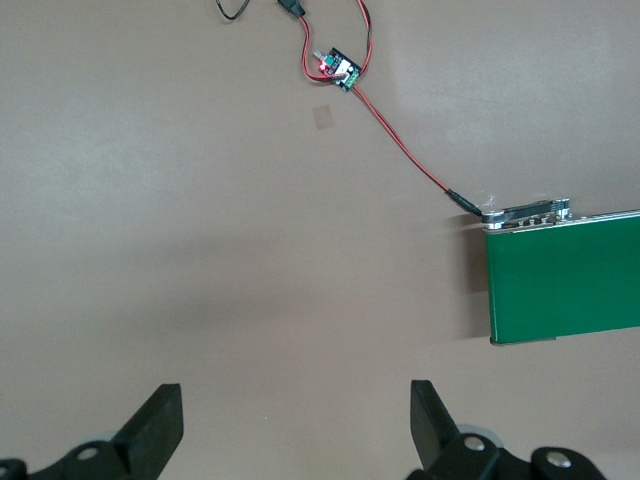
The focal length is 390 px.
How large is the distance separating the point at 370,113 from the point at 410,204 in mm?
136

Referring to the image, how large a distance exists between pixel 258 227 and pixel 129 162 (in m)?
0.203

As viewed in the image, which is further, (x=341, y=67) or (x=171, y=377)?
(x=171, y=377)

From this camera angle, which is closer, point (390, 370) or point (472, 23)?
point (472, 23)

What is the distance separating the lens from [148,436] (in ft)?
0.397

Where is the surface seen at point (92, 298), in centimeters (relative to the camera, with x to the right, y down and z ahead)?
(-35.2, 8.3, 58.8)

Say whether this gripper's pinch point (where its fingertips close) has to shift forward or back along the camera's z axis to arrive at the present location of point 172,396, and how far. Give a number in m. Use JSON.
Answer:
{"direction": "back", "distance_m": 0.024}

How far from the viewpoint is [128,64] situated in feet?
1.698

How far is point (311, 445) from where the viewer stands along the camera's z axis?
62.9 cm

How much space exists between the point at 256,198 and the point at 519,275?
36.6 cm

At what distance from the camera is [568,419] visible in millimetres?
607

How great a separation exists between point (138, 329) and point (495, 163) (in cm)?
58.1

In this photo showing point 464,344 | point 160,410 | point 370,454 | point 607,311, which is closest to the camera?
point 160,410

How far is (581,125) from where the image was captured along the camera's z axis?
0.518 meters

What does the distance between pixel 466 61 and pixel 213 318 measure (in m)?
0.508

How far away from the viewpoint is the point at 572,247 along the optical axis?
482 mm

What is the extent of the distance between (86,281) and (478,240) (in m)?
0.585

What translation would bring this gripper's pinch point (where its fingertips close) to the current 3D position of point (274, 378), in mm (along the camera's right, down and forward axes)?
(-66, 148, 442)

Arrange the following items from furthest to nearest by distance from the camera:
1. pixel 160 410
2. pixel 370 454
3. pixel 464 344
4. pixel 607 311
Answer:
pixel 370 454
pixel 464 344
pixel 607 311
pixel 160 410

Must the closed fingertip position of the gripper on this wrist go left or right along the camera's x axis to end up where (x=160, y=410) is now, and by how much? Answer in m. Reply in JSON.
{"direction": "left", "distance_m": 0.045}

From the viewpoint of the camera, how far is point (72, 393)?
622mm

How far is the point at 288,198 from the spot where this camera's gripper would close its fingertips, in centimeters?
40.7

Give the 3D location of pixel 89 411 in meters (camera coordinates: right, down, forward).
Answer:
(-0.382, 0.273, 0.628)

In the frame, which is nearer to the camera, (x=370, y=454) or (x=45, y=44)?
(x=45, y=44)

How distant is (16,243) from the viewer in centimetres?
57.2

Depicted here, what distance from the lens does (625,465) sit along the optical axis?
0.619 metres

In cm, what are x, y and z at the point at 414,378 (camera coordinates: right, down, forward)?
(14.2, 20.8, 59.9)
